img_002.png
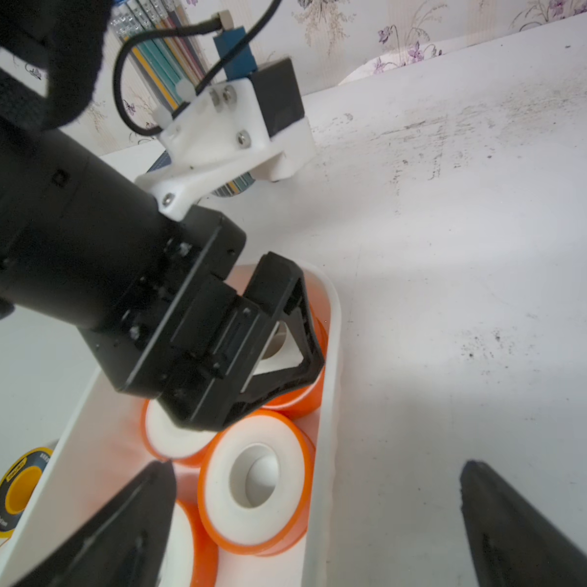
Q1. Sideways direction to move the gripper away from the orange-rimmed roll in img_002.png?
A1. right

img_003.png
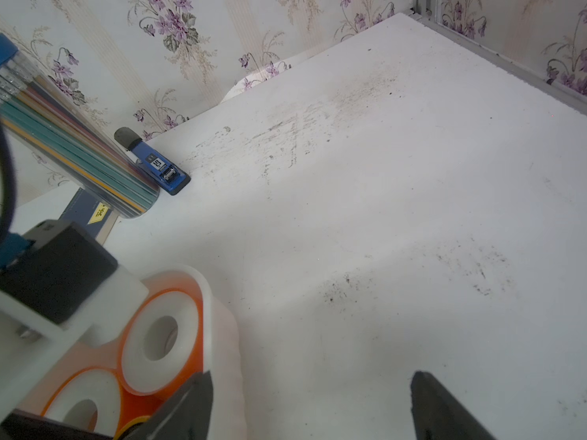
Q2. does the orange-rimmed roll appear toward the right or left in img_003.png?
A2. left

